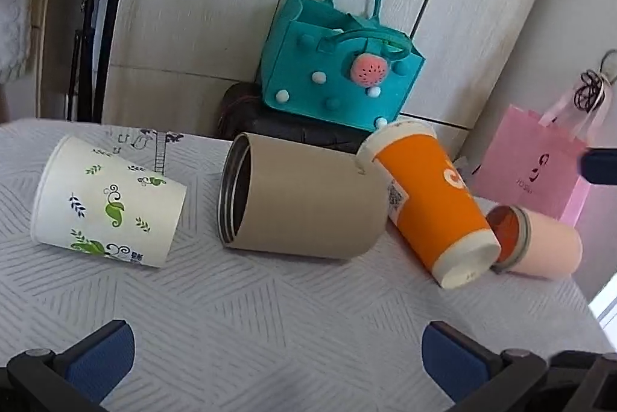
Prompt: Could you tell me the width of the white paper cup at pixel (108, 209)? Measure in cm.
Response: Close to 5.7 cm.

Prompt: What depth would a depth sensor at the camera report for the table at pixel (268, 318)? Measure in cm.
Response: 26.9 cm, roughly.

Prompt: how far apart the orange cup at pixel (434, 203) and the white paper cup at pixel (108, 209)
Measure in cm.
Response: Roughly 23.9 cm in a straight line.

